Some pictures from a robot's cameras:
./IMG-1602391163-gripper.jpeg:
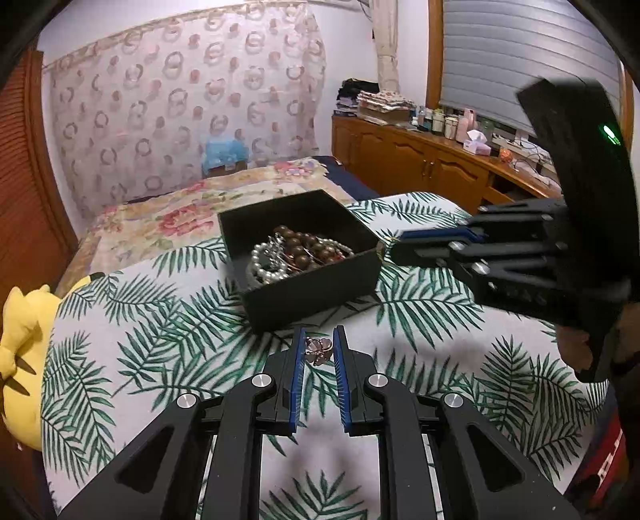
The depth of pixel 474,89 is 3.5 ft.
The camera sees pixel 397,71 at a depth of 4.9 ft.
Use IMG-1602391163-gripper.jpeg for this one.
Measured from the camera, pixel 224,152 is 5.3 ft away.
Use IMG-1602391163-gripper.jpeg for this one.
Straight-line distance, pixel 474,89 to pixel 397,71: 2.4 ft.
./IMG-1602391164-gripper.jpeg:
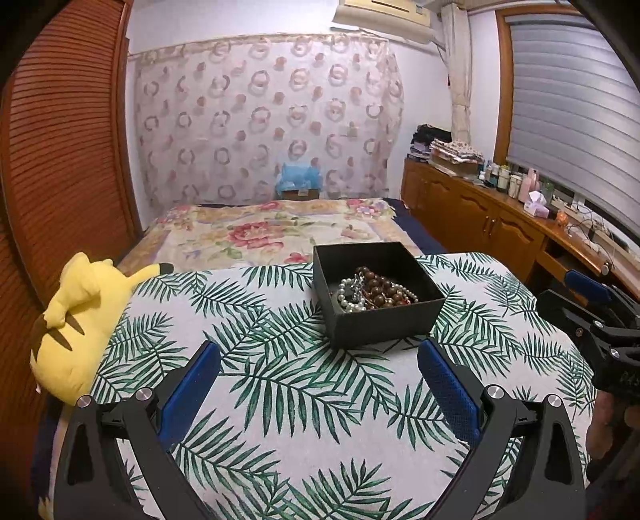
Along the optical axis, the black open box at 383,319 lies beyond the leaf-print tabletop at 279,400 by 0.1 ft.
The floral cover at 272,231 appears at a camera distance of 3.7 ft.
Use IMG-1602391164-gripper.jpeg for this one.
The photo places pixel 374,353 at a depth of 0.8 ft.
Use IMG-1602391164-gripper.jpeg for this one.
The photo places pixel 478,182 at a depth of 4.5 ft.
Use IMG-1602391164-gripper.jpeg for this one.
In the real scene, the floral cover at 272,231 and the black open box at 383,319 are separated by 3.2 ft, point to point.
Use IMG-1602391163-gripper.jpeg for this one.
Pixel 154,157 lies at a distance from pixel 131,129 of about 1.1 ft.
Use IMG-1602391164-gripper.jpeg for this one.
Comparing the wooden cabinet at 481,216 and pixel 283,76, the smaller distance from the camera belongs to the wooden cabinet at 481,216.
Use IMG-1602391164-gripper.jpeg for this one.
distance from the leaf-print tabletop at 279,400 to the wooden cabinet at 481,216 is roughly 5.2 ft
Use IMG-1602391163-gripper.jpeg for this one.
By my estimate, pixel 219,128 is 5.2 ft from the camera.
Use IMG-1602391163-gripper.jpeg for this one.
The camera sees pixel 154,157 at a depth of 4.7 ft.
